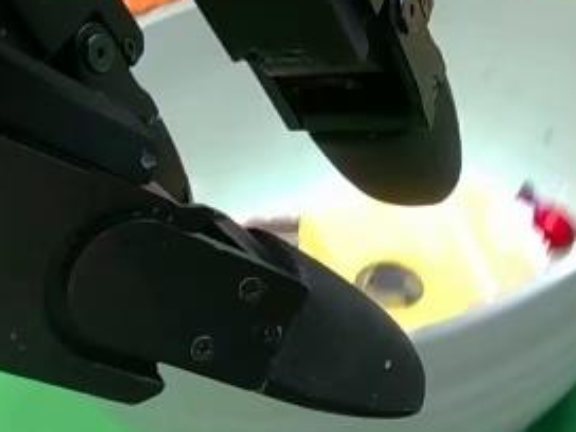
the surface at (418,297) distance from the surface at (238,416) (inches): 2.4
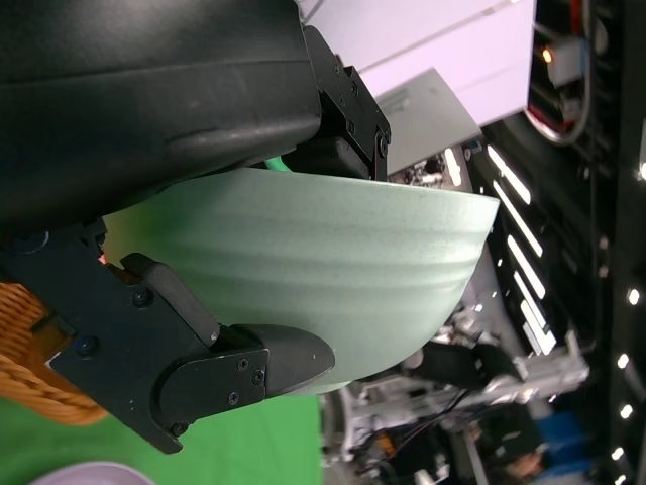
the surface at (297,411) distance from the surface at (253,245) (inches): 24.9
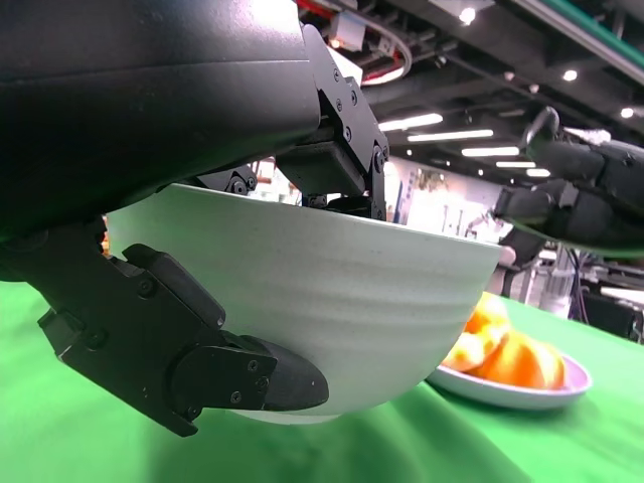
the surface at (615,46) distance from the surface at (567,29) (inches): 26.2
